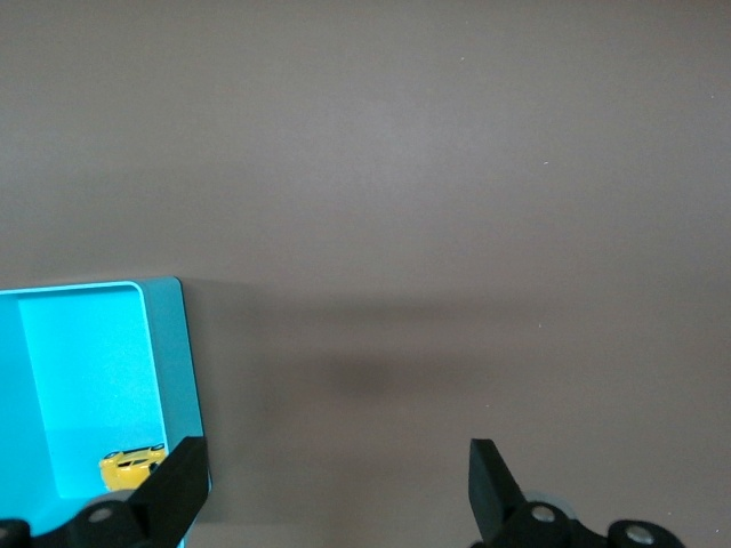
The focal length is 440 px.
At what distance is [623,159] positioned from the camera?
508mm

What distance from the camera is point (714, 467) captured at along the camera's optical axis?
561 mm

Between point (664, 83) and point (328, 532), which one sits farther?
point (328, 532)

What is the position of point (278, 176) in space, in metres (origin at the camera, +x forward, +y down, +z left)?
(0.533, -0.124, 0.110)

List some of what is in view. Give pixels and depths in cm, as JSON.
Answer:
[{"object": "yellow beetle car", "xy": [134, 466], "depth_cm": 55.8}, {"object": "turquoise bin", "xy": [173, 365], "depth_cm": 50.5}]

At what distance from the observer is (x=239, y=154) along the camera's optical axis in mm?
532

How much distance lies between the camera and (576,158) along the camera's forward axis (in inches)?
20.09

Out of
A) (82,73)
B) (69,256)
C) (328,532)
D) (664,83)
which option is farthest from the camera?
(328,532)

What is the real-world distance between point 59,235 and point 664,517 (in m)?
0.865

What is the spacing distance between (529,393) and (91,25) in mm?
692

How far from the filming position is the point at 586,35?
0.489 m

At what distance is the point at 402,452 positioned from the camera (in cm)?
58.2

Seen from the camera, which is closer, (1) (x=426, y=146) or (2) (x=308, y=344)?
(1) (x=426, y=146)

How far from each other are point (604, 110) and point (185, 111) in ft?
1.604

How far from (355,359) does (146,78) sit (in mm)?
424

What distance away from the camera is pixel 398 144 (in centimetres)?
51.9

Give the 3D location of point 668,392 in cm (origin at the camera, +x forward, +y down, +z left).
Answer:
(54.8, 14.2, -37.5)

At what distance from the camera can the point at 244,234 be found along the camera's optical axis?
54.7 cm
